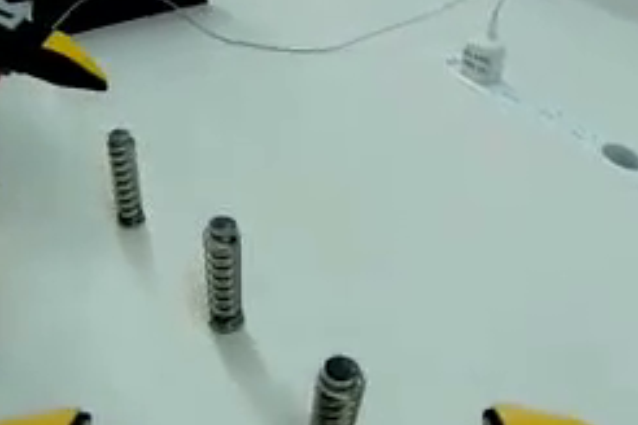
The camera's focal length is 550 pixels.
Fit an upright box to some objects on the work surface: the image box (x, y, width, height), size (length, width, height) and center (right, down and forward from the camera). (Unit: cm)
1. metal spring: [205, 215, 39, 119], [1.5, 0.8, 5.4], [-4.0, 3.0, 23.3] cm

